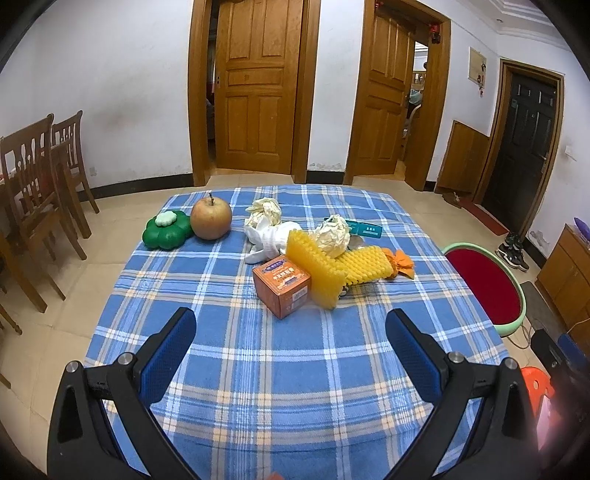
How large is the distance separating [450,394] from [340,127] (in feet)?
6.436

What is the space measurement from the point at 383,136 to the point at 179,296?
248.6 centimetres

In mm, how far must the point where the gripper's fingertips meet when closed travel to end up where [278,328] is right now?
116

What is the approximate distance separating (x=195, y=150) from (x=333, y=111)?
117.3 cm

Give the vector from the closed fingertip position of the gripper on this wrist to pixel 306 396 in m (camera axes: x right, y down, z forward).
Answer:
(0.014, 0.103, 0.042)

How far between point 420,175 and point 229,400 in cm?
256.0

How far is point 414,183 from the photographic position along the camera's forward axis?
86.05 inches

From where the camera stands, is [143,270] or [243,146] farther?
[243,146]

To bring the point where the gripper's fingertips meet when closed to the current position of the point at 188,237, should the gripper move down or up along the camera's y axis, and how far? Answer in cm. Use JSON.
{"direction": "up", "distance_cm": 4.5}

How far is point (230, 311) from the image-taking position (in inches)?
9.58

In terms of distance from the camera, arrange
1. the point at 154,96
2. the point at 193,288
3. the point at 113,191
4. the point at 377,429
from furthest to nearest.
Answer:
the point at 113,191 > the point at 154,96 > the point at 193,288 > the point at 377,429

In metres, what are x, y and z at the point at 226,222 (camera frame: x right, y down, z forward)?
(-0.099, -0.033, 0.333)

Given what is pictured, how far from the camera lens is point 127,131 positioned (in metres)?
1.367

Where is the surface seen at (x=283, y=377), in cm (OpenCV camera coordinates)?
(-0.8, 12.4, 18.7)

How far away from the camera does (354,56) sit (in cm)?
129.0

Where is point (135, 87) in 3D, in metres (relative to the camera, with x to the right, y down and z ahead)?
(-1.252, -1.252, 1.151)

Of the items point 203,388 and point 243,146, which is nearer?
point 203,388

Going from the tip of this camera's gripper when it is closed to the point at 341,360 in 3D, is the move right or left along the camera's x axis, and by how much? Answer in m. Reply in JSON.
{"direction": "right", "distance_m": 0.050}

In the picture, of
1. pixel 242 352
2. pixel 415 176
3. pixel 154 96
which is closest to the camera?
pixel 242 352

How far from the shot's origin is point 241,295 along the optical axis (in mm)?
263

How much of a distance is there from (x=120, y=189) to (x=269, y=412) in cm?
231.9

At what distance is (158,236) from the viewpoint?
0.310m

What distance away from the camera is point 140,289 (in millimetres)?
249

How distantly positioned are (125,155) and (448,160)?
3.230 m

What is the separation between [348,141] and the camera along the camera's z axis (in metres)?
1.770

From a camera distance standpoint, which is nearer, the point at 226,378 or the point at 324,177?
the point at 226,378

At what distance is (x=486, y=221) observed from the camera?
178.5cm
